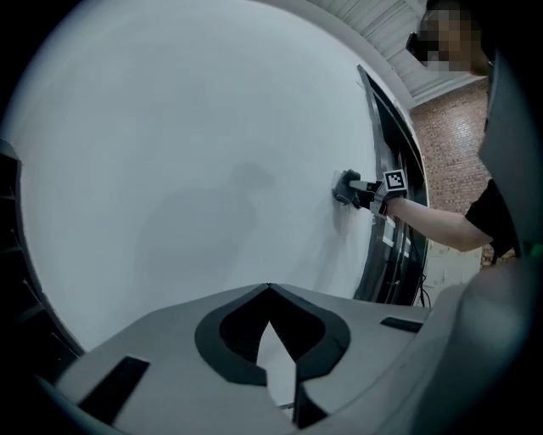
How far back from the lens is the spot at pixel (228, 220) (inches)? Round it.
11 in
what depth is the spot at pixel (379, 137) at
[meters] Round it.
0.57 m
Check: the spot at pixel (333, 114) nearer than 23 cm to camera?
no
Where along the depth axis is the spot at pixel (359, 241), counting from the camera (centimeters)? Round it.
45 cm
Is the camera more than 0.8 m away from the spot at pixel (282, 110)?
no
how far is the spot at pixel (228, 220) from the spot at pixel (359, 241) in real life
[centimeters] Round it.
50 cm
